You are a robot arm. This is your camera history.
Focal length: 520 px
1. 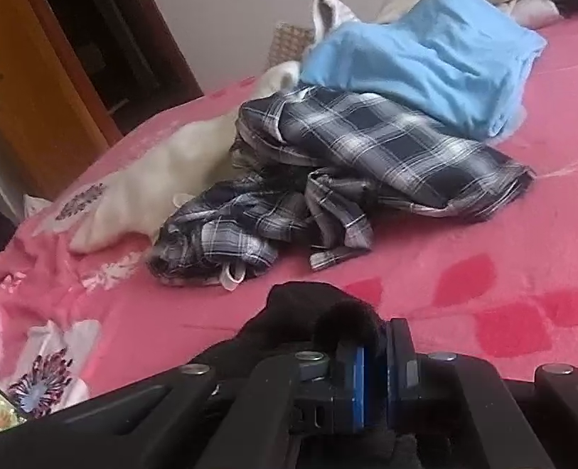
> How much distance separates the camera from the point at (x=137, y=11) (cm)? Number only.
213.2
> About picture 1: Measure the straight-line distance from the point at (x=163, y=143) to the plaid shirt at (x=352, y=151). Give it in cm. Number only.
35.5
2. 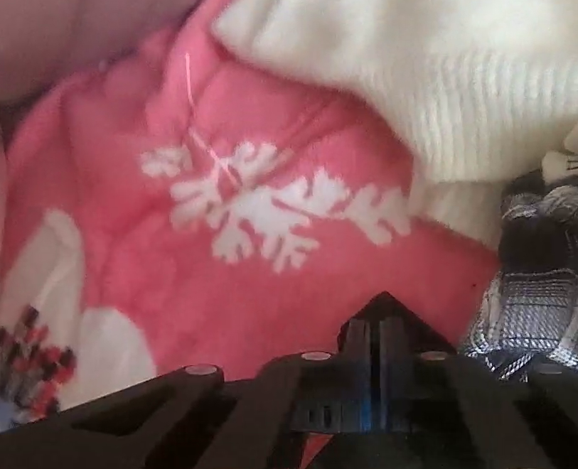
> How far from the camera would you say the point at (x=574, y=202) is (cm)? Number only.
13.6
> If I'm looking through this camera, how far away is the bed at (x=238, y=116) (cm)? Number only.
28.5
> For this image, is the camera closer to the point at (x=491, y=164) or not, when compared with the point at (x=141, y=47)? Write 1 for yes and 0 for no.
1
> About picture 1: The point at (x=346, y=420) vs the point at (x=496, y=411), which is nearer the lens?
point at (x=496, y=411)
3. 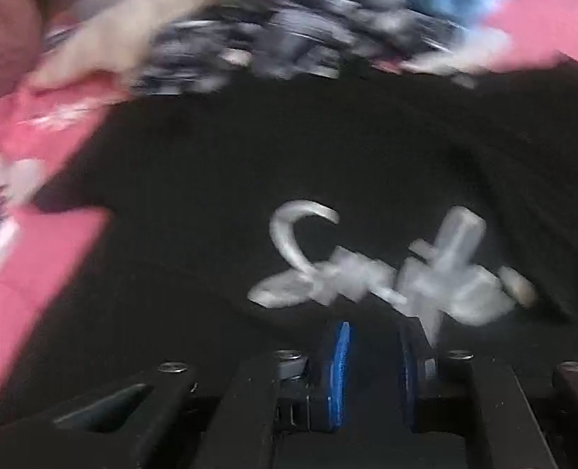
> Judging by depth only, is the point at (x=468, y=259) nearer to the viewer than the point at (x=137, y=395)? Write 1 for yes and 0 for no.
0
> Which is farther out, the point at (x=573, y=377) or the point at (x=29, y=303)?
point at (x=29, y=303)
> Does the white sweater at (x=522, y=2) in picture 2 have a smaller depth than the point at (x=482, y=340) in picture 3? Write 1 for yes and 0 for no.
1
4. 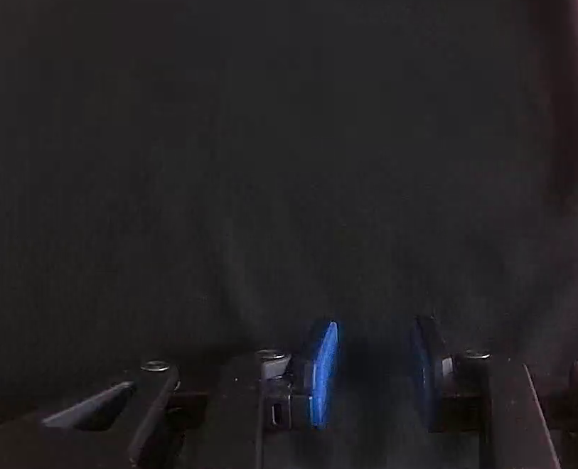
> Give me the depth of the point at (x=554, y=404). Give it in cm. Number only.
7.7
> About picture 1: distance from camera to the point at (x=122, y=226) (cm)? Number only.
66.3
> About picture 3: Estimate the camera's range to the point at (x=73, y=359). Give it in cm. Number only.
32.5
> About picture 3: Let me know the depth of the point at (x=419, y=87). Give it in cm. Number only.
43.8
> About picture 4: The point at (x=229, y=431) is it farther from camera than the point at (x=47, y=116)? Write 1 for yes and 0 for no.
0
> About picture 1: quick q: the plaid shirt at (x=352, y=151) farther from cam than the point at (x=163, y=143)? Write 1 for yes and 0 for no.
0
